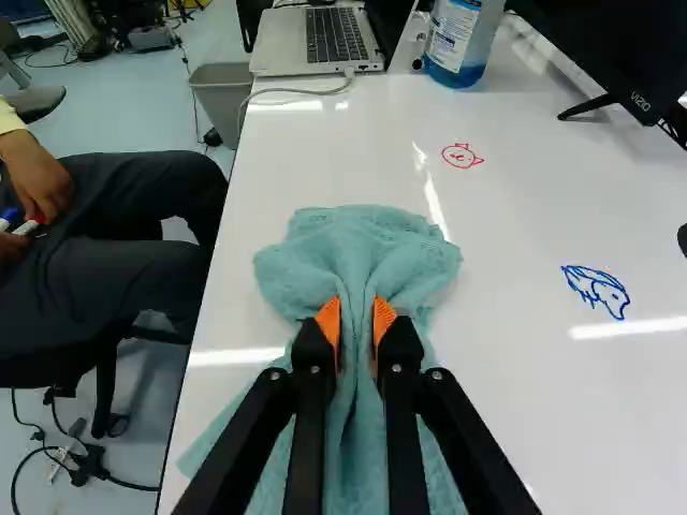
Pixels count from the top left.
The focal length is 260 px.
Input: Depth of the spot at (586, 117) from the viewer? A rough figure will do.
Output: The spot at (586, 117) sits about 37 centimeters away.
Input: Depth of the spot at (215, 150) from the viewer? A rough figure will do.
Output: The spot at (215, 150) sits about 155 centimeters away.
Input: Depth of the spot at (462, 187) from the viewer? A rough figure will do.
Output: The spot at (462, 187) sits about 29 centimeters away.
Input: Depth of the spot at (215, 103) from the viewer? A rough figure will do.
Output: The spot at (215, 103) sits about 127 centimeters away.
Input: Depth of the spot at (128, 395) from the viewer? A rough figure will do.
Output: The spot at (128, 395) sits about 87 centimeters away.
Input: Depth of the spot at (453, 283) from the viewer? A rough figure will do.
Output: The spot at (453, 283) sits about 22 centimeters away.
